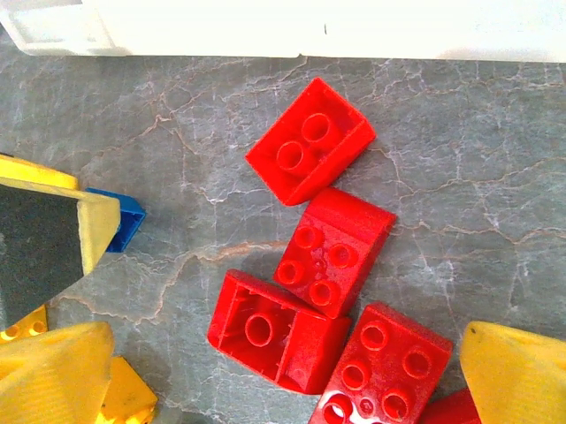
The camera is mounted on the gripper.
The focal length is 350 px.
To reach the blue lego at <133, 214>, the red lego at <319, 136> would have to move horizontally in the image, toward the left.
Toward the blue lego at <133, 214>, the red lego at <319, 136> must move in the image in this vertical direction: down.
